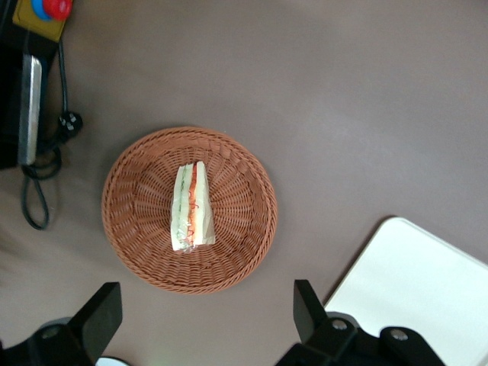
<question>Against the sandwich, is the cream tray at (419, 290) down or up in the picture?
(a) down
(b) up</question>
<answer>(a)</answer>
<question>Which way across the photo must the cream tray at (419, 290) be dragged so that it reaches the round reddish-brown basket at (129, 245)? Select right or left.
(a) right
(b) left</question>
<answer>(b)</answer>
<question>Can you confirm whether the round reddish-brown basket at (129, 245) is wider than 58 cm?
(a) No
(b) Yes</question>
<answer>(a)</answer>
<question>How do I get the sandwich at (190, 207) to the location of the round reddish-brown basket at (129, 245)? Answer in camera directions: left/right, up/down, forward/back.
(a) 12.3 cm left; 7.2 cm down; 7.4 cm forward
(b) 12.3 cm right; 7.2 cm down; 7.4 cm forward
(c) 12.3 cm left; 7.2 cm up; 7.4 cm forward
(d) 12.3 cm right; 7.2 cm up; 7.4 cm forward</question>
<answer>(a)</answer>
